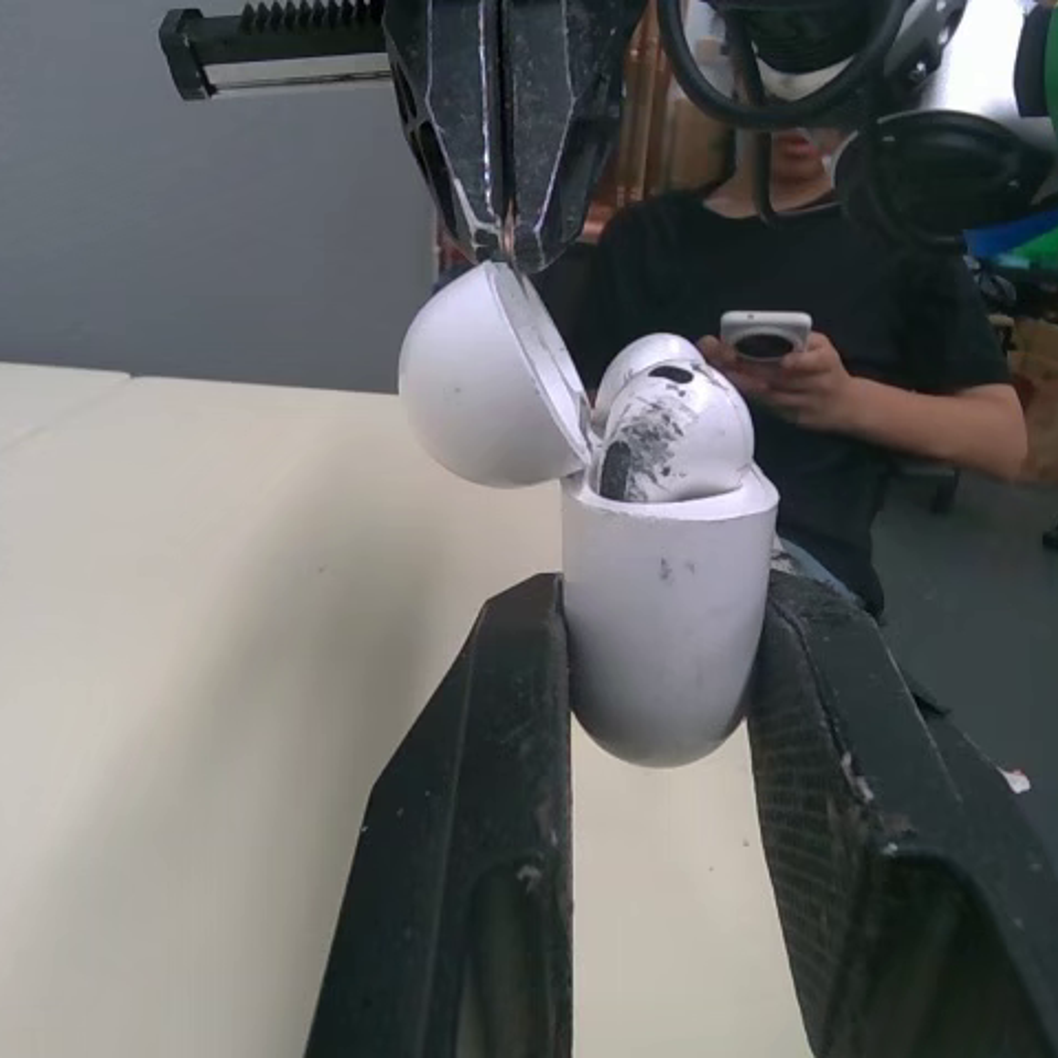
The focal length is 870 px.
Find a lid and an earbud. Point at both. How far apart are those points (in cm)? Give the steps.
Lid: pixel (488, 380), depth ~ 7.4 cm
Earbud: pixel (679, 439), depth ~ 7.6 cm
Difference across the image ~ 1.7 cm
Depth difference = 7.6 - 7.4 = 0.2 cm
Total distance = sqrt(difference across the image**2 + depth difference**2) = sqrt(1.7**2 + 0.2**2) = 1.7 cm
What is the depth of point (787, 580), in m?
0.09
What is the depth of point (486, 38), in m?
0.10
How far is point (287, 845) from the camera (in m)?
0.21
